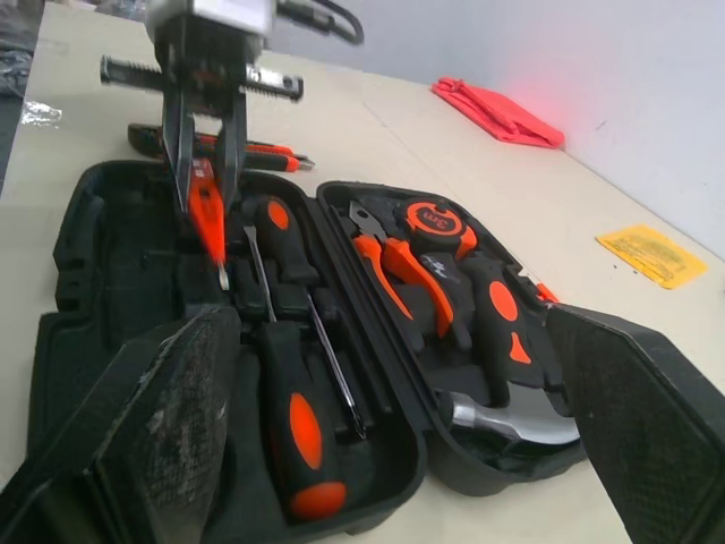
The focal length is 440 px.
- closer: the surface at (284, 354) or the surface at (223, 142): the surface at (284, 354)
- closer one (the surface at (188, 524), the surface at (31, 121)): the surface at (188, 524)
- sensor-to-surface at (471, 100) distance: 82 centimetres
- measured depth of the surface at (492, 351): 25 centimetres
- the surface at (309, 274) range from camera: 25 centimetres
- point-to-point distance the surface at (188, 524)–the surface at (31, 121): 38 centimetres
- spatial distance the surface at (309, 274) to the surface at (284, 354): 6 centimetres
